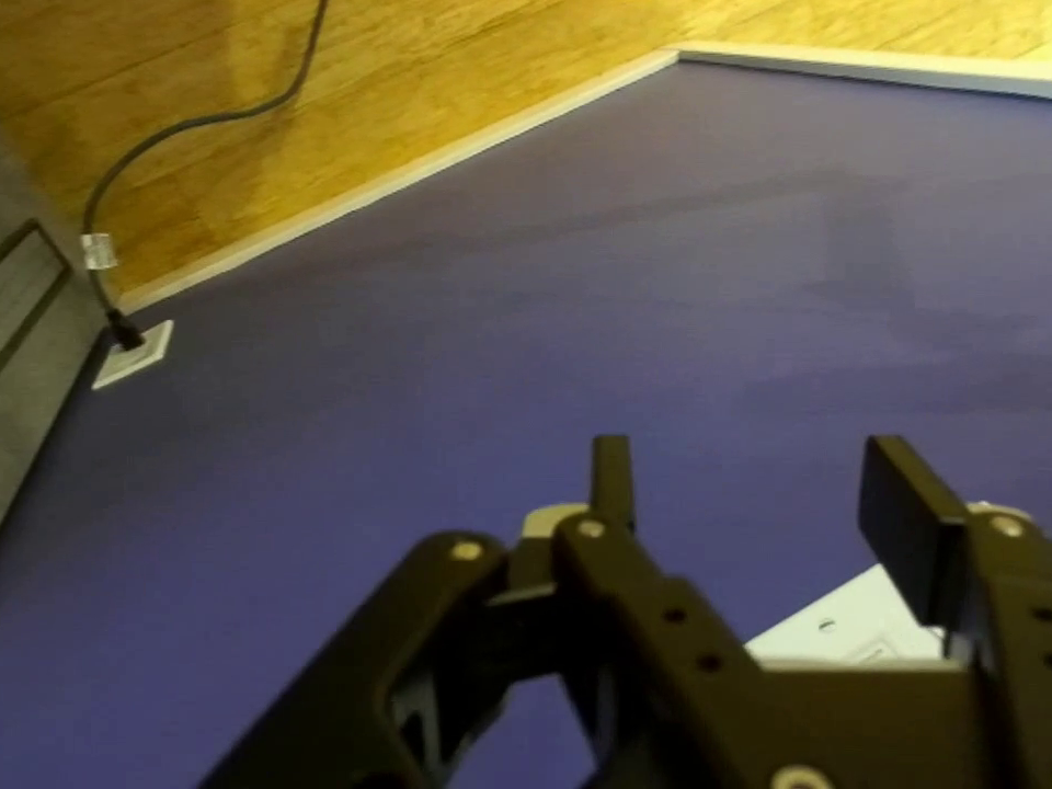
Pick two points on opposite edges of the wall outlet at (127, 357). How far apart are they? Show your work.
Actual size ≈ 9.1 cm
Edge pixels: (98, 372), (171, 336)
Size in pixels = sqrt((171 - 98)^2 + (372 - 336)^2) = 81 px
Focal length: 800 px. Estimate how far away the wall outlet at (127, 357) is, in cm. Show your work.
Depth = focal length * actual size / size in pixels = 800 * 9.1 / 81 = 89.9 cm
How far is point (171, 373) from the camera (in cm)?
83.6
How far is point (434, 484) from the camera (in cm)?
49.2
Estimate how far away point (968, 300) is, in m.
0.460
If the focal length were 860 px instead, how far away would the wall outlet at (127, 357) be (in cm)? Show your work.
Depth = focal length * actual size / size in pixels = 860 * 9.1 / 81 = 96.6 cm
